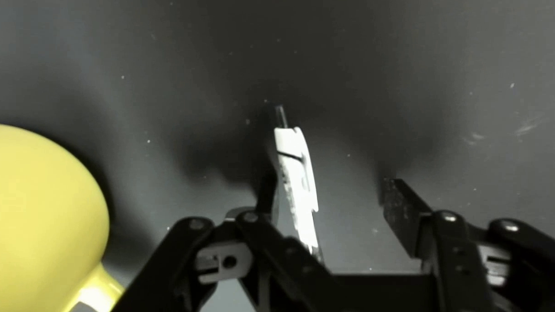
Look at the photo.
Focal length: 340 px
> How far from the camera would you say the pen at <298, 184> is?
Approximately 16.4 centimeters
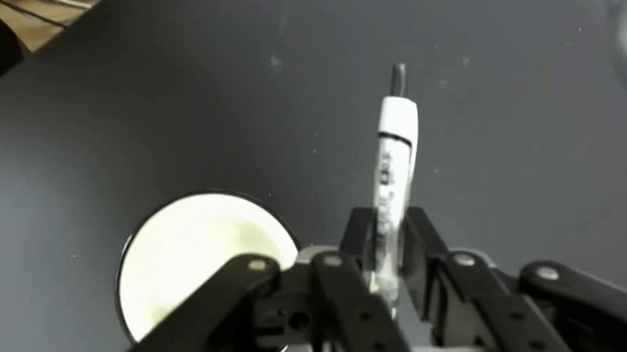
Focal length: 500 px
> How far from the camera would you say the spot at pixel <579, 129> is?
Approximately 39.5 centimeters
